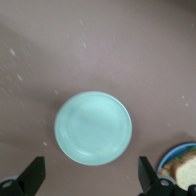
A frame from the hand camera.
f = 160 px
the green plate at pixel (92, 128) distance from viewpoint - 17.1 in
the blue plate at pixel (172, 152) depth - 17.3 in
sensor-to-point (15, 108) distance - 16.6 in
